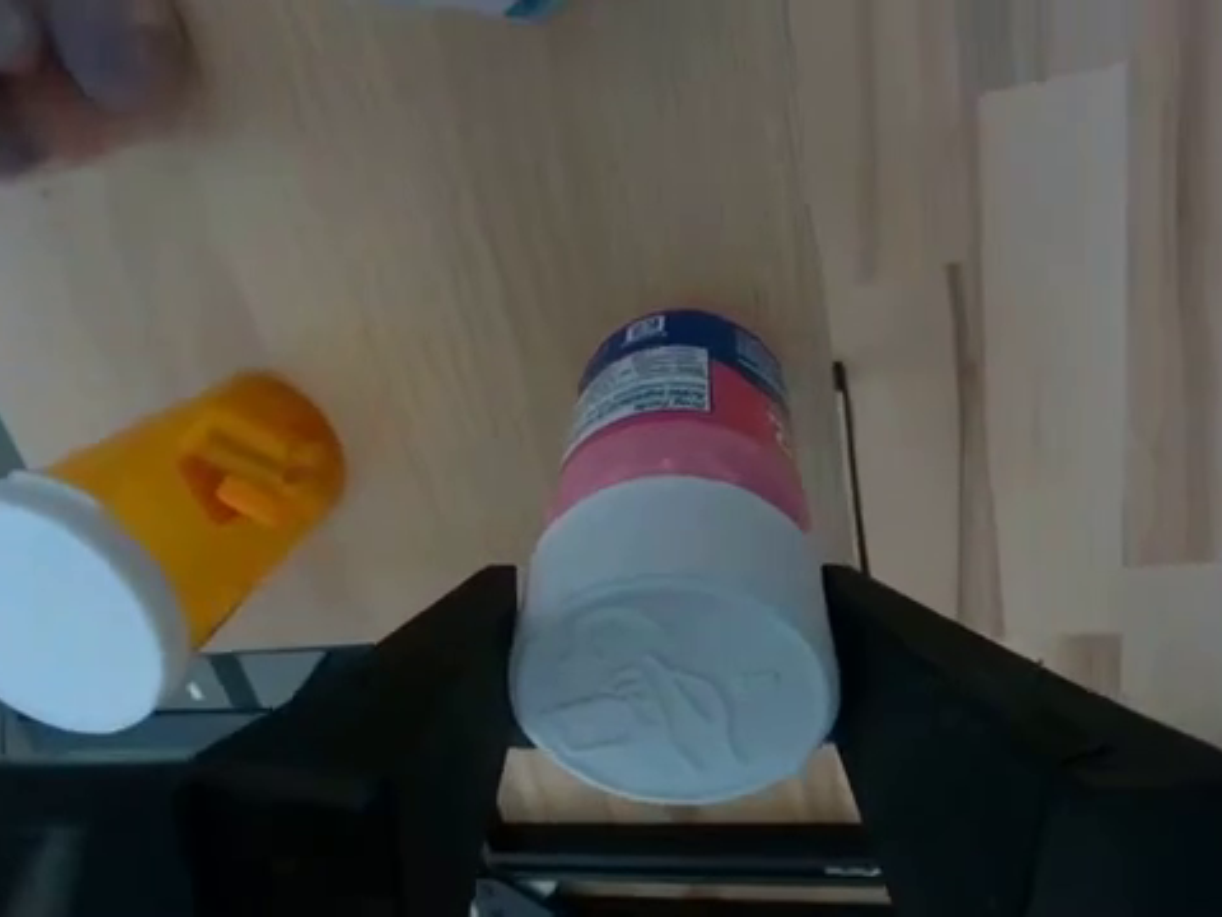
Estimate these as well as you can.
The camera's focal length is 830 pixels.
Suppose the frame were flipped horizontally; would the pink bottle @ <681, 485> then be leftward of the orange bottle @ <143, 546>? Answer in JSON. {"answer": "yes"}
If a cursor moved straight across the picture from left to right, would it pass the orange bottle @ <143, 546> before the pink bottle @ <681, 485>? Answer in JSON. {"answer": "yes"}
